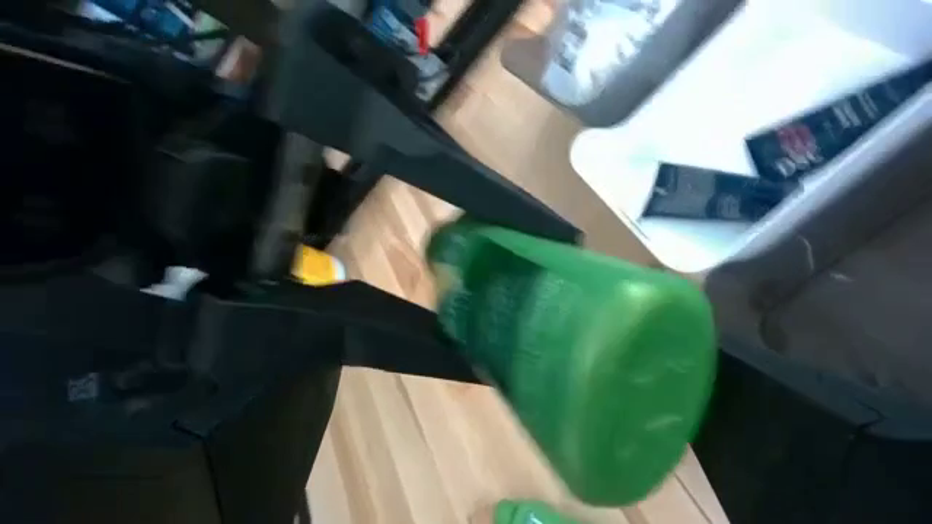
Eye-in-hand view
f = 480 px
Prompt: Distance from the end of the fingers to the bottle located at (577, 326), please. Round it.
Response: Around 4cm, I'd say.

